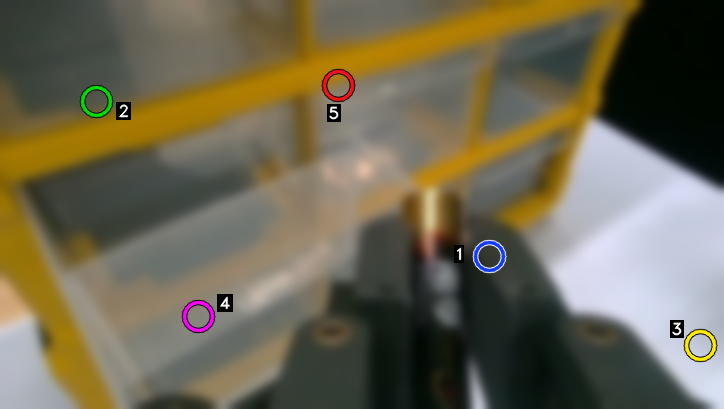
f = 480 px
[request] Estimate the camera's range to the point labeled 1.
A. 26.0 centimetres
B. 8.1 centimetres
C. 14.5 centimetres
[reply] B
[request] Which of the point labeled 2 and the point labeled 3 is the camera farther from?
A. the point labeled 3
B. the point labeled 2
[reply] A
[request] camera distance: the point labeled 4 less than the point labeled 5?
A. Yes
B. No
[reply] A
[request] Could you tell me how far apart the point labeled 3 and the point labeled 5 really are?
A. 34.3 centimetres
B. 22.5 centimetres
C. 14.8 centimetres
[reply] A
